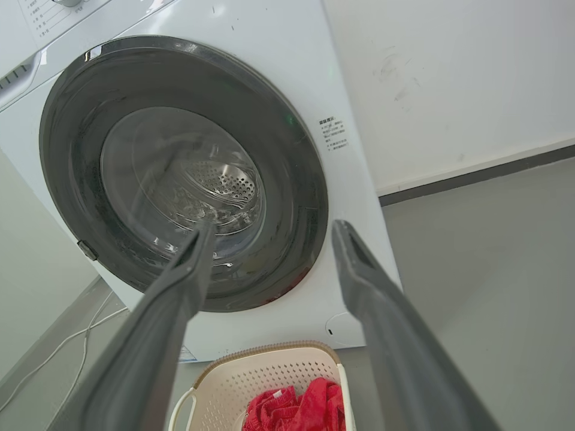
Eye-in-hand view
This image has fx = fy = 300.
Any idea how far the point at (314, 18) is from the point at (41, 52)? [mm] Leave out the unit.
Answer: 401
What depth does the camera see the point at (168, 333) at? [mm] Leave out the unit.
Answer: 71
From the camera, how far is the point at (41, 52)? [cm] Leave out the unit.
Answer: 40.0
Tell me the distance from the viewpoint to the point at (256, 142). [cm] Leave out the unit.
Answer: 40.8
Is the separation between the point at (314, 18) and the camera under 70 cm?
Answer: Yes
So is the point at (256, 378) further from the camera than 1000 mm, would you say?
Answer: No
